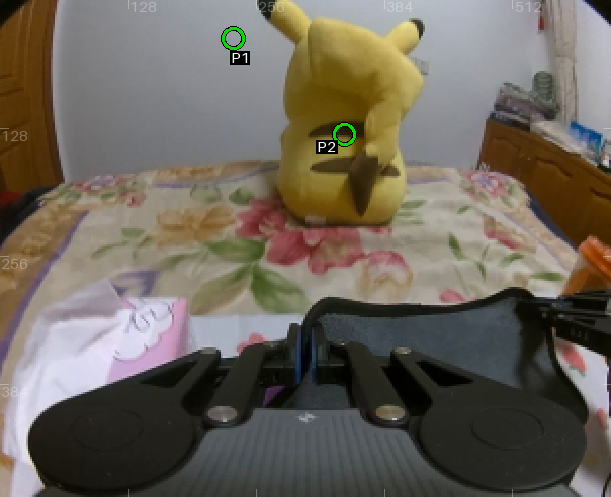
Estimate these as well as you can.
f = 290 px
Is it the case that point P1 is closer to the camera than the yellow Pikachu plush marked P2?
nope

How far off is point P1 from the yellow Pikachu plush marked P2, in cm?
109.8 cm

